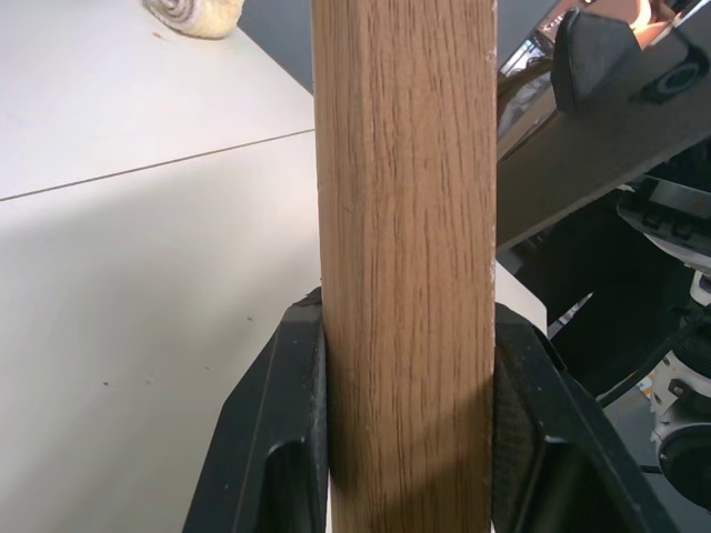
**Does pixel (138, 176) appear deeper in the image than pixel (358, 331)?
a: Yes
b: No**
a: Yes

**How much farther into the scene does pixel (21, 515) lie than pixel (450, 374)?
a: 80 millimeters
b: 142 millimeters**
a: 80 millimeters

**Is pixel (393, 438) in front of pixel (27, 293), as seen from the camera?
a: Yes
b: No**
a: Yes

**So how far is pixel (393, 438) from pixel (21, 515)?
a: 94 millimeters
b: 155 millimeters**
b: 155 millimeters

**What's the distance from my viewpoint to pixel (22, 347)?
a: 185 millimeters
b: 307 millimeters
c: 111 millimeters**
a: 185 millimeters

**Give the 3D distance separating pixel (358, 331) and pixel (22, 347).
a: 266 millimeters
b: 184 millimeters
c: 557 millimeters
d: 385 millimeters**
b: 184 millimeters

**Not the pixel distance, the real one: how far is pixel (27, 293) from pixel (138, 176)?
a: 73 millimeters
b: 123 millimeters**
b: 123 millimeters

